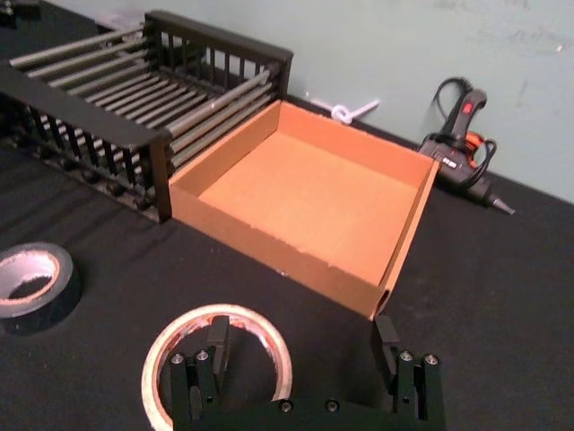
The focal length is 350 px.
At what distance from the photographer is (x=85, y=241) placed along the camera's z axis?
0.29m

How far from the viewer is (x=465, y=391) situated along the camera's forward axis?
240 millimetres

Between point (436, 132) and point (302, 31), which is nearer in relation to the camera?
point (436, 132)

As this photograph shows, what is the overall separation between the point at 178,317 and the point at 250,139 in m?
0.22

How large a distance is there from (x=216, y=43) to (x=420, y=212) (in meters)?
0.32

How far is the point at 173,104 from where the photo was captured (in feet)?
1.45

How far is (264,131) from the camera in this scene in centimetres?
41.8

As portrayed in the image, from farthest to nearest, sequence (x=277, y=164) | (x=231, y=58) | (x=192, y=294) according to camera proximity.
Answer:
(x=231, y=58) → (x=277, y=164) → (x=192, y=294)

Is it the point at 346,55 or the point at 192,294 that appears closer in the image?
the point at 192,294

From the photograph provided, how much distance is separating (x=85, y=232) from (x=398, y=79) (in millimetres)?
394

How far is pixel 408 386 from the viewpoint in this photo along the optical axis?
14.6 cm

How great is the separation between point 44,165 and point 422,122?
440mm

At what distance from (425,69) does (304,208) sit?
0.779 feet

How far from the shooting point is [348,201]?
37.0 centimetres

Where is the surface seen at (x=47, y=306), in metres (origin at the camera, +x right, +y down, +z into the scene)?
(-0.154, 0.055, 0.223)

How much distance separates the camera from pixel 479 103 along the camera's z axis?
1.288 feet

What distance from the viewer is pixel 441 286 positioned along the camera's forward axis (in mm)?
304

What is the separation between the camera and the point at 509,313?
0.959 ft

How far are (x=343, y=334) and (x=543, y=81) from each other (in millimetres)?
343

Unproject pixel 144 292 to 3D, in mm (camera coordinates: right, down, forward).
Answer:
(-108, 53, 263)

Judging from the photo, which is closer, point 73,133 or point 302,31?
point 73,133

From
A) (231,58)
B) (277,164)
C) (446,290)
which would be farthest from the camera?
(231,58)

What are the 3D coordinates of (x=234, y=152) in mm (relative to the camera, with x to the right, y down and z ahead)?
(-58, -73, 374)
